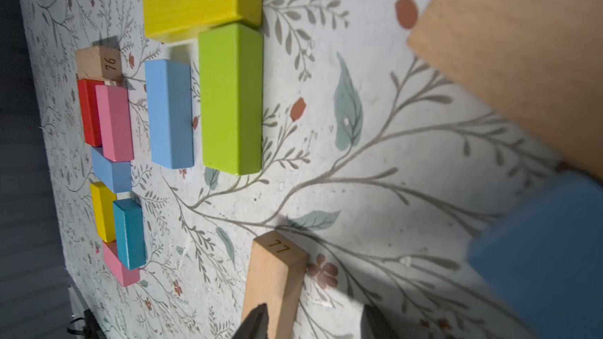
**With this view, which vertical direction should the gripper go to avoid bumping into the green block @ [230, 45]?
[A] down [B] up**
A

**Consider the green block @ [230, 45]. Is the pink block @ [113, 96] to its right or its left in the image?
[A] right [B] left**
B

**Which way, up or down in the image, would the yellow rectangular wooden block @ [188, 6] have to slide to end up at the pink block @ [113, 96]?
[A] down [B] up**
A

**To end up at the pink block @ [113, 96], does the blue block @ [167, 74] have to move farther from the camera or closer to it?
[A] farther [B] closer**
A

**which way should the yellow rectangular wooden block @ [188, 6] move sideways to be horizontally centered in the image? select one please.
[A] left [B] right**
B

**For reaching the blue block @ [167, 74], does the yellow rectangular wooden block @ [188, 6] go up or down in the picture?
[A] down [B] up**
A

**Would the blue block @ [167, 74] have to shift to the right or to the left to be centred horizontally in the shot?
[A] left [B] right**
B

